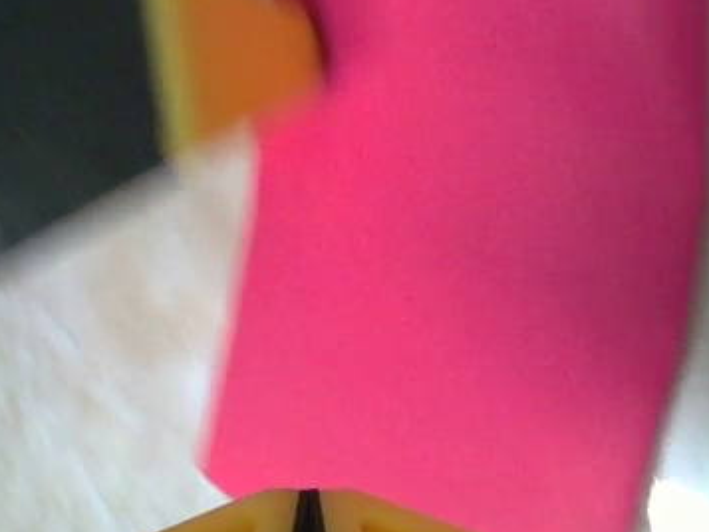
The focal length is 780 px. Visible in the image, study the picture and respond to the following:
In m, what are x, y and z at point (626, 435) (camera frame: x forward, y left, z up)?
(0.118, -0.040, -0.025)

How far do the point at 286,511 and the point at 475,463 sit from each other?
62 mm

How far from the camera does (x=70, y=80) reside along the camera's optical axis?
0.116 meters

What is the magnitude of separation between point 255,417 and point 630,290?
0.320ft

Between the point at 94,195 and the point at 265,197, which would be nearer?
the point at 94,195

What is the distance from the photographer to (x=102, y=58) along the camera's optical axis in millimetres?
116

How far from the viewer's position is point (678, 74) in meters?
0.104

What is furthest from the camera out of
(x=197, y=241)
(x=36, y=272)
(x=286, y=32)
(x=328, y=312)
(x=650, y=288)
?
(x=36, y=272)

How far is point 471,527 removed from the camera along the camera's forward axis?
14.1 cm

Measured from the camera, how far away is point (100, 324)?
23.0cm

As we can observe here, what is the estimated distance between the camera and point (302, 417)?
0.556 feet

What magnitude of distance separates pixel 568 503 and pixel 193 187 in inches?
4.30

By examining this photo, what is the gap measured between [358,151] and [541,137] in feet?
0.126

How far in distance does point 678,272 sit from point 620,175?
0.61 inches

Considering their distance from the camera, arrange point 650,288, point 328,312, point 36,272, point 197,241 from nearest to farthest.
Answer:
1. point 650,288
2. point 328,312
3. point 197,241
4. point 36,272

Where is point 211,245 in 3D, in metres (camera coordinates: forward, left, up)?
(0.185, 0.034, 0.005)

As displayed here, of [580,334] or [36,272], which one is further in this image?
[36,272]

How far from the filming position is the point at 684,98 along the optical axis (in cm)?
10.5

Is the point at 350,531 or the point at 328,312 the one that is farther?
the point at 328,312

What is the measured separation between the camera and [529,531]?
0.133m

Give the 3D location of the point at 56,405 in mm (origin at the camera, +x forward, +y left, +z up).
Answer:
(261, 101, -48)

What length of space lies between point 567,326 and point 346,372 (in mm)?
51

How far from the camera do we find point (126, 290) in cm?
21.6
